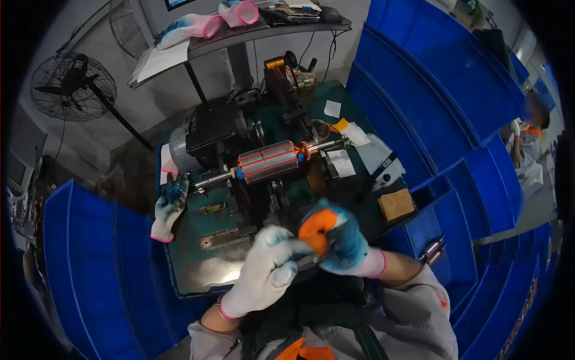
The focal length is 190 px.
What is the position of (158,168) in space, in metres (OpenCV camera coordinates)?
(-0.413, -0.028, 0.471)

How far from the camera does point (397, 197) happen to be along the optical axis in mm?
434

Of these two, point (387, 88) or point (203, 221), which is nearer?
point (203, 221)

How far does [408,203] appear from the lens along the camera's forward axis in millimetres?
421

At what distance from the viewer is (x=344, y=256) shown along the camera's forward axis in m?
0.184

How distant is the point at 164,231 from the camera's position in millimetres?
372

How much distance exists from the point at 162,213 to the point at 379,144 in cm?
61.3

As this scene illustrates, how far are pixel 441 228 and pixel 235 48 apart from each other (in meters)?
1.078

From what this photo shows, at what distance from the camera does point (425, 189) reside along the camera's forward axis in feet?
2.886

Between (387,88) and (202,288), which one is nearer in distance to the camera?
(202,288)

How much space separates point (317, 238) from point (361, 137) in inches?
15.46

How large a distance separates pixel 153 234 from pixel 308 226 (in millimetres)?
410

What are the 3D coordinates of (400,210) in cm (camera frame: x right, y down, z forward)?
(29.2, 8.7, 41.8)

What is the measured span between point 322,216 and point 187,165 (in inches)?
13.27

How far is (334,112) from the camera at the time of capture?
21.68 inches

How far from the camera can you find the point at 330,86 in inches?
24.11

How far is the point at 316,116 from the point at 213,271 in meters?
0.516

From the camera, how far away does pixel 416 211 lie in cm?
42.4

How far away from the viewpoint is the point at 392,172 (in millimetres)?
458

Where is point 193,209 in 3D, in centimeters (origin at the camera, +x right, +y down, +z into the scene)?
(-23.6, 7.9, 40.1)
